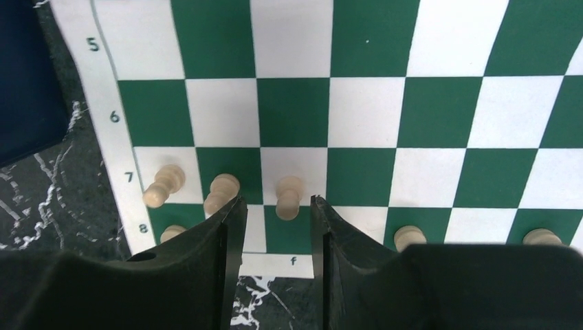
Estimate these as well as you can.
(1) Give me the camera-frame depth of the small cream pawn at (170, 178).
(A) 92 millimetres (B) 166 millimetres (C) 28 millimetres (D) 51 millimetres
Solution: (B) 166 millimetres
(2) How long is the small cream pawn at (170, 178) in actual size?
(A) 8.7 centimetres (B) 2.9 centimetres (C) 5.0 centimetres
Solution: (B) 2.9 centimetres
